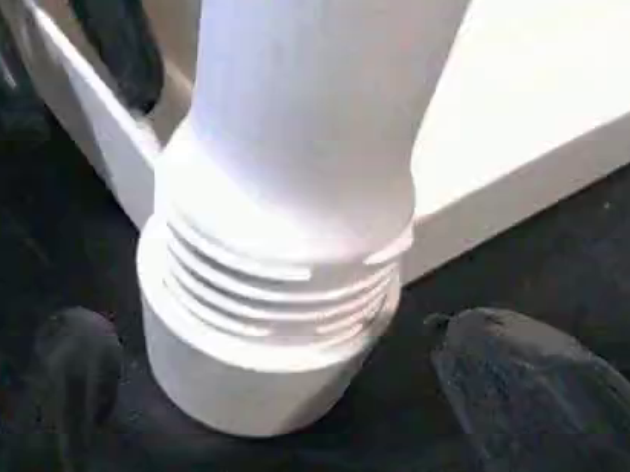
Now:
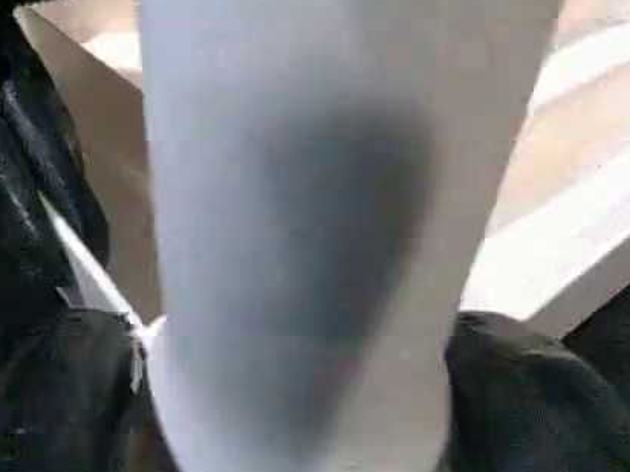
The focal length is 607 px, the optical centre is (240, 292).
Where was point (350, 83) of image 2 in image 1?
out of view
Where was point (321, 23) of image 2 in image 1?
out of view
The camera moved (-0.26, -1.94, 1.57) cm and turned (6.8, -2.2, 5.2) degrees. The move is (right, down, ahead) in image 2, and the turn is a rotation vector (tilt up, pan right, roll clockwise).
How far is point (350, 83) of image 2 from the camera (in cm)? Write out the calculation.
Same point in image 1: out of view, so can't triangulate
Depth ≈ 5.1 cm
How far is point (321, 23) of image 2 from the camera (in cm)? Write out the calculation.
Same point in image 1: out of view, so can't triangulate
Depth ≈ 4.8 cm
